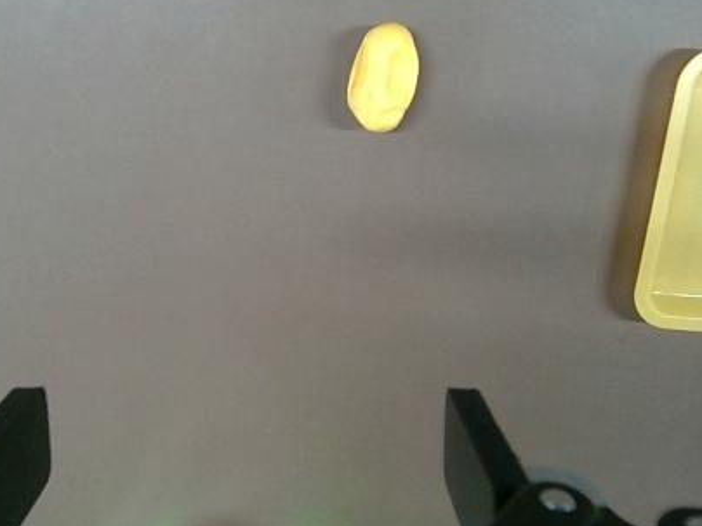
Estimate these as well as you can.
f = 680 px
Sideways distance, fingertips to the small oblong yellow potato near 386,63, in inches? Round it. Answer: right 4
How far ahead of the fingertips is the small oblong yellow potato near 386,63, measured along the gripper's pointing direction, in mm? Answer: 408
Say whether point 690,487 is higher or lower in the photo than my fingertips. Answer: lower
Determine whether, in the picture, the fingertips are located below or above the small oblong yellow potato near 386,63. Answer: below
